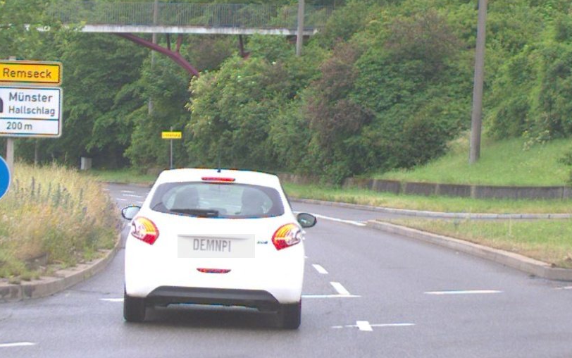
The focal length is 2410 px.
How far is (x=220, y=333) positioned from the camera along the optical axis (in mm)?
21578

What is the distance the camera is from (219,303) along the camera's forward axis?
21.4 metres

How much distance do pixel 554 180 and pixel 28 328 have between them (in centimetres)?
5419

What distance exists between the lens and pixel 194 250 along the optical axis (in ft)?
70.6

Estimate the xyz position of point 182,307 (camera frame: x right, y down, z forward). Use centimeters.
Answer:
(-95, 116, 2197)

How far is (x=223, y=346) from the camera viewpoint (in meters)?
20.9

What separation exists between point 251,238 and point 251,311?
0.94 m

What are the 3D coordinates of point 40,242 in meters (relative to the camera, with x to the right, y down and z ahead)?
(-2.86, 0.73, 28.14)

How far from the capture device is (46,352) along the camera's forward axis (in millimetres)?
19031

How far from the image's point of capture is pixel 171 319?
23.4 meters

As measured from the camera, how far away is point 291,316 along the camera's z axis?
72.2ft

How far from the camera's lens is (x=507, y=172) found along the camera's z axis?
7977cm

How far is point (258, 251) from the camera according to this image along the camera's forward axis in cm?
2150

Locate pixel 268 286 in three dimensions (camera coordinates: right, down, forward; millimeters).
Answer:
(-153, 946, 21426)
